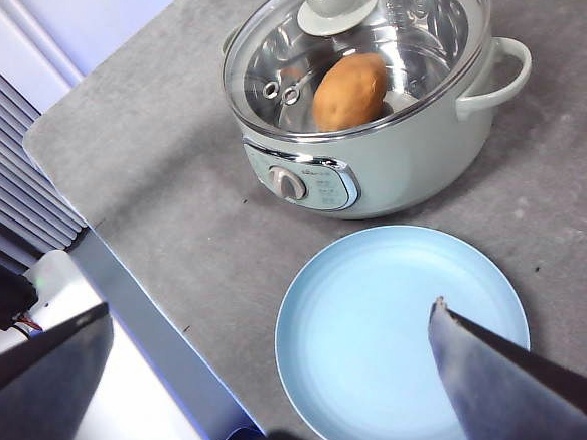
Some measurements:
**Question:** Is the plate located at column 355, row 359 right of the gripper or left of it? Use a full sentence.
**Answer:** The lateral correction needed for the plate located at column 355, row 359 is to the right.

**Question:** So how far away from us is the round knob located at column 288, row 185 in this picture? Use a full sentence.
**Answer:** The image puts the round knob located at column 288, row 185 at a depth of 16.1 inches.

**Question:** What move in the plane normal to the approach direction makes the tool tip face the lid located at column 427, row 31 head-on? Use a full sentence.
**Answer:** Before approaching the lid located at column 427, row 31, the arm must first move 6.1 inches to the right and 3.5 inches up.

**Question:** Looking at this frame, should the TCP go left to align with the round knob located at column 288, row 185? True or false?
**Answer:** false

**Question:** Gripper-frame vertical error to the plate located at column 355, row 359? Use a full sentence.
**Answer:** For the arm to point straight at the plate located at column 355, row 359, its up/down shift in the gripper's frame is 6.9 inches down.

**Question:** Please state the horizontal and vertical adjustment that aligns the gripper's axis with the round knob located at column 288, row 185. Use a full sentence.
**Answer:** In the gripper frame, pointing the fingers straight at the round knob located at column 288, row 185 calls for a shift of 0.6 inches to the right and 1.6 inches down.

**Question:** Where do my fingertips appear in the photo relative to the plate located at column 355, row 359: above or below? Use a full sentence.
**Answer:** In the photo, the fingertips are above the plate located at column 355, row 359.

